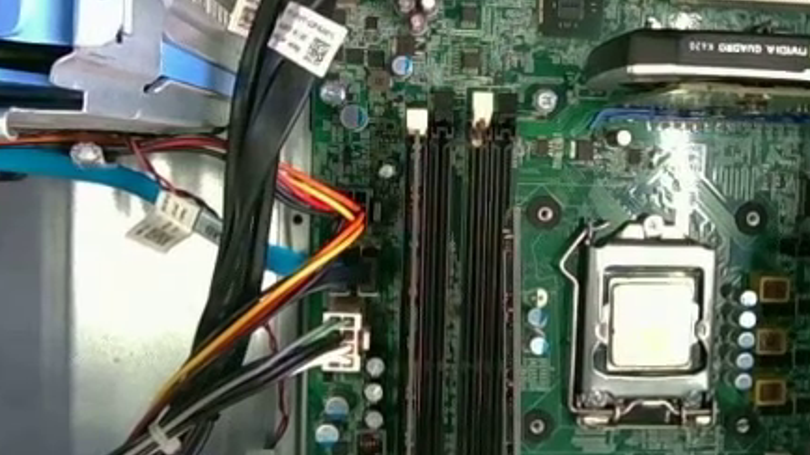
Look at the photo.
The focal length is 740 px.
Given a maximum jaw aperture of 3 cm, is the cpu socket at x=641, y=282 too wide to be grasped between the jaws?
Answer:
Yes
camera frame: the location of the motherboard at x=646, y=120 relative to the cpu socket at x=641, y=282, as left/right, up/down, forward/back distances? In cm, please. Use signs: + is left and up and forward.
Answer:
-0.3, 5.6, 0.2
